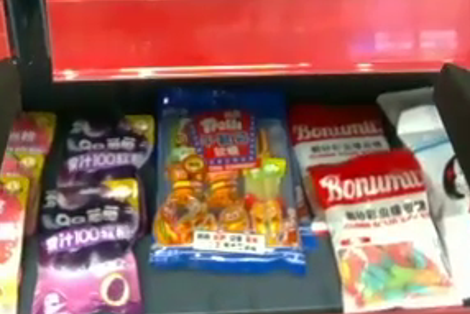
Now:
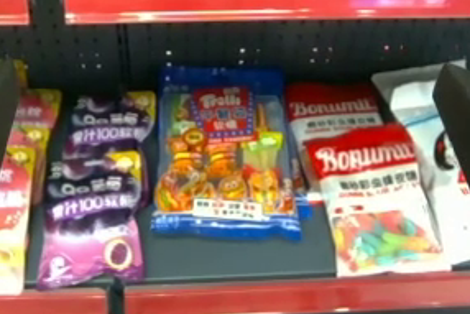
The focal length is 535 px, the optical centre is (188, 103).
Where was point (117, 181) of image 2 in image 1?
[114, 211]
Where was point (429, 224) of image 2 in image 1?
[439, 256]
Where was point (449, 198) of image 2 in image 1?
[460, 228]
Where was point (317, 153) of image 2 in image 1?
[322, 181]
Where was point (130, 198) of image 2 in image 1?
[128, 229]
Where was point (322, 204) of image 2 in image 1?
[328, 235]
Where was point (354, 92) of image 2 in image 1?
[359, 114]
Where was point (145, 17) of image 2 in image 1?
[139, 73]
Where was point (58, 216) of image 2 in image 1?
[52, 248]
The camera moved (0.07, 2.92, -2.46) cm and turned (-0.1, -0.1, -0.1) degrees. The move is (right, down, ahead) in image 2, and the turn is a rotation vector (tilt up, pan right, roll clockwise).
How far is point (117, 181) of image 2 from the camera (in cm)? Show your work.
In image 1: (114, 211)
Lens distortion: small
Corrected for the turn = (114, 211) rotated by (0.1, 0.1, 0.1) degrees = (115, 210)
Shift in y = 210 - 181 = 29 px
Pixels from centre = 210 - 103 = 107 px
Depth = (focal length * move down - pixels from centre * move ahead) / shift = (535 * 2.92 - 107 * (-2.46)) / 29 = (1562.2 - (-263.22)) / 29 = 1825.42 / 29 = 62.9 cm
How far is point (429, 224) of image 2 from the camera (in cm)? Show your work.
In image 1: (439, 256)
Lens distortion: small
Corrected for the turn = (439, 256) rotated by (0.1, 0.1, 0.1) degrees = (440, 256)
Shift in y = 256 - 224 = 32 px
Pixels from centre = 256 - 103 = 153 px
Depth = (focal length * move down - pixels from centre * move ahead) / shift = (535 * 2.92 - 153 * (-2.46)) / 32 = (1562.2 - (-376.38)) / 32 = 1938.58 / 32 = 60.6 cm
